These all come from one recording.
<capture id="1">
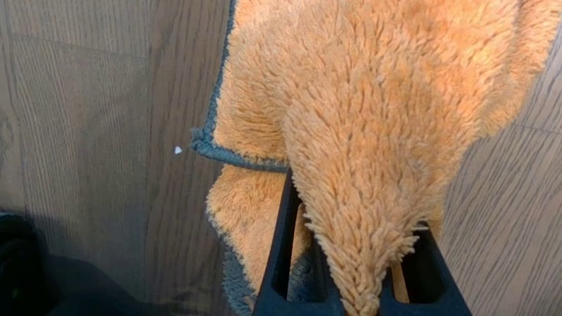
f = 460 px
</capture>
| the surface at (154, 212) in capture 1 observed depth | 47.0 cm |
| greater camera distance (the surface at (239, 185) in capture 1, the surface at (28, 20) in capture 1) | the surface at (28, 20) in capture 1 |
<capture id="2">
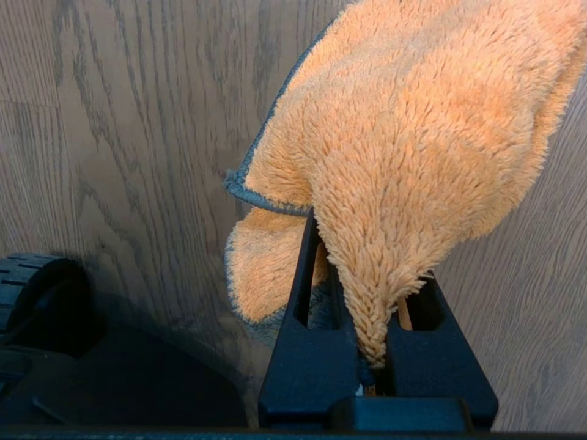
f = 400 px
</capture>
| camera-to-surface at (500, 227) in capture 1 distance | 41.6 cm |
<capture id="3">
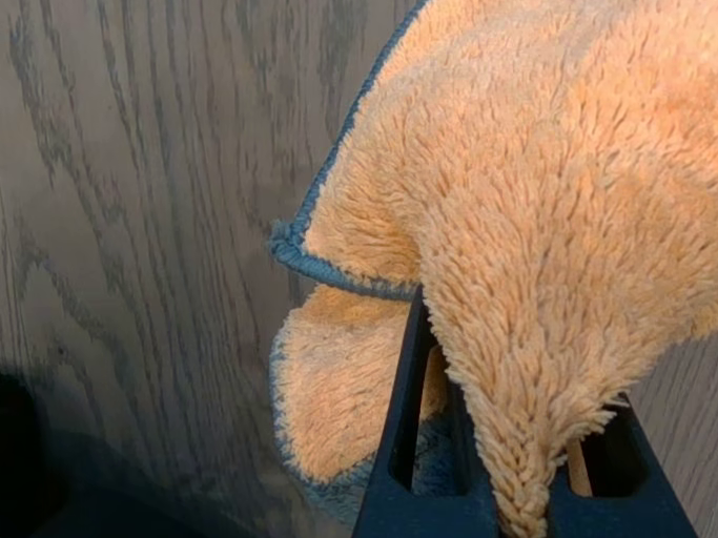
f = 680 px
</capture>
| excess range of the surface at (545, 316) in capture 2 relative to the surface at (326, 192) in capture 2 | 35.3 cm |
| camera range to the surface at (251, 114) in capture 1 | 12.5 cm |
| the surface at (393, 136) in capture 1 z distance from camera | 8.8 cm |
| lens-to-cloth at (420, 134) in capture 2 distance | 8.5 cm |
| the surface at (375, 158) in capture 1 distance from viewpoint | 8.7 cm |
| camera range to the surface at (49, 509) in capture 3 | 53.5 cm |
